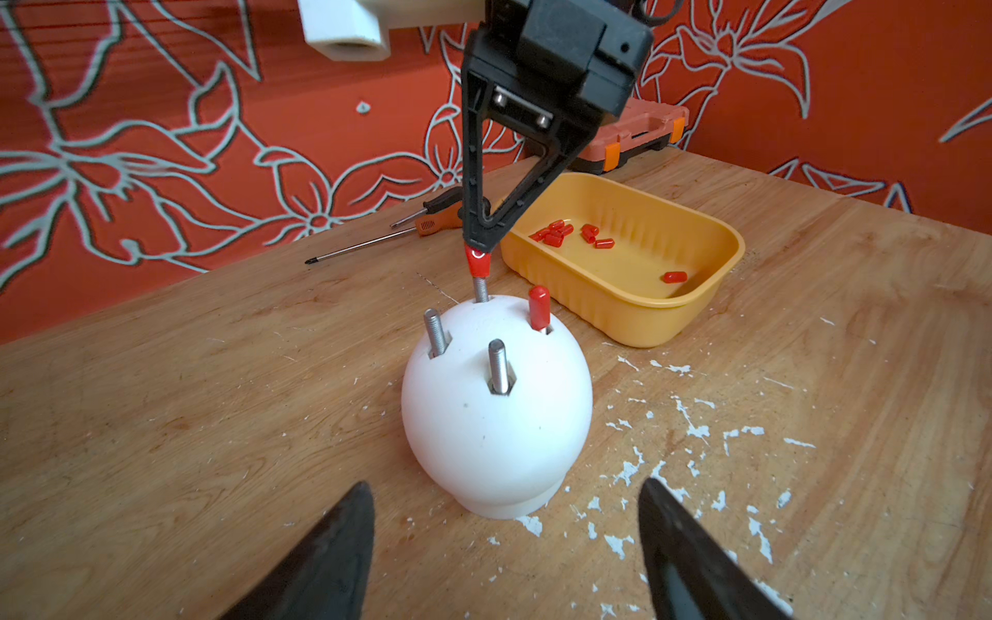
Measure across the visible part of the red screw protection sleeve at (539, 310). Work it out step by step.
Real size ≈ 2.4 cm
Opposite edges: (539, 285), (540, 330)
Apparent size = √((540 − 539)² + (330 − 285)²) = 45 px
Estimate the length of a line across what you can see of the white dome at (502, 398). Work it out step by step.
Real size ≈ 10.8 cm
Opposite edges: (433, 479), (565, 326)
Apparent size = √((565 − 433)² + (479 − 326)²) = 202 px
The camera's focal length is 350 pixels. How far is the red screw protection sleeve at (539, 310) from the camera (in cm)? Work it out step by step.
Depth = focal length × real size ÷ apparent size = 350 × 2.4 ÷ 45 = 18.7 cm
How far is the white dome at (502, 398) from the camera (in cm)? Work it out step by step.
Depth = focal length × real size ÷ apparent size = 350 × 10.8 ÷ 202 = 18.7 cm
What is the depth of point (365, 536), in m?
0.092
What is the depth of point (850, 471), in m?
0.235
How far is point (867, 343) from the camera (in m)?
0.311
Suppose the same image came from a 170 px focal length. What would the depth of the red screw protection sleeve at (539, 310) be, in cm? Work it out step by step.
Depth = focal length × real size ÷ apparent size = 170 × 2.4 ÷ 45 = 9.1 cm
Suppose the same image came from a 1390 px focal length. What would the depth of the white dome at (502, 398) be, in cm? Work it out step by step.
Depth = focal length × real size ÷ apparent size = 1390 × 10.8 ÷ 202 = 74.3 cm
